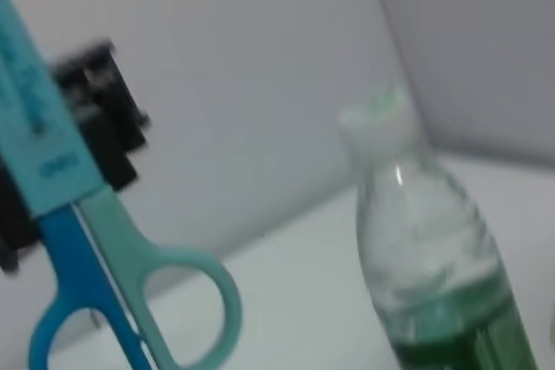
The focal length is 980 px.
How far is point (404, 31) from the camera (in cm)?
89.8
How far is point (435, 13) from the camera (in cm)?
83.0
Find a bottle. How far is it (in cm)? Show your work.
Position in the image: (451, 323)
Endpoints: (377, 315), (504, 267)
Span in the image = sqrt((504 - 377)^2 + (315 - 267)^2) = 136 px
Actual span: about 5.8 cm
Distance from the camera = focal length * actual span / span in the image = 980 * 5.8 / 136 = 41.8 cm
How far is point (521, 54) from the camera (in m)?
0.743
